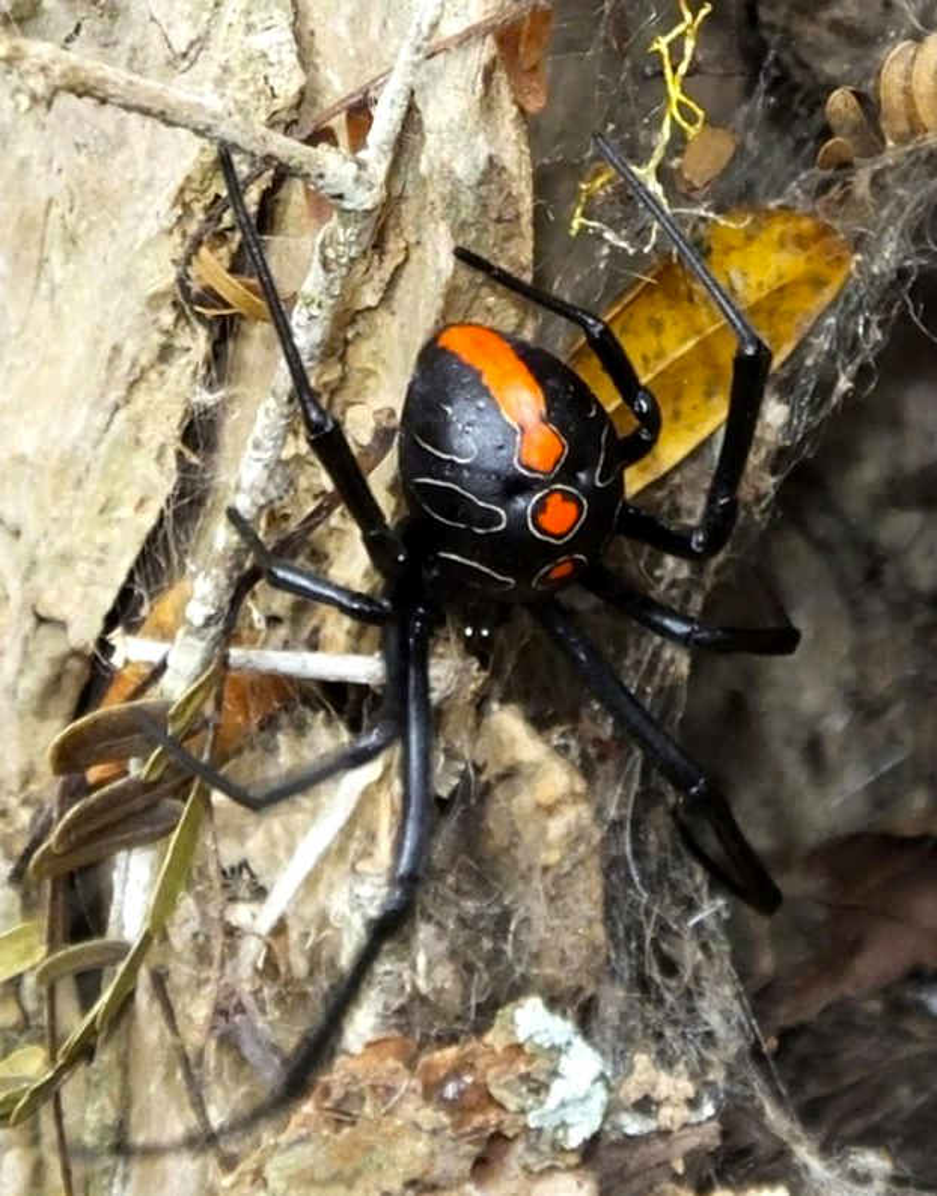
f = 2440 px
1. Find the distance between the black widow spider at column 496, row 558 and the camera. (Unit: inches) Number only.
3.8
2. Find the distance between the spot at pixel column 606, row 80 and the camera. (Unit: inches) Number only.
3.8
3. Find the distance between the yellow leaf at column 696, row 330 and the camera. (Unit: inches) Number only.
3.9
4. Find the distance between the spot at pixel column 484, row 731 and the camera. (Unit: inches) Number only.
3.9
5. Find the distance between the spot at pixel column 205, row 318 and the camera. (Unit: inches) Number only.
3.8
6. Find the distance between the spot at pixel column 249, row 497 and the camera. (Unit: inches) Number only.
3.7
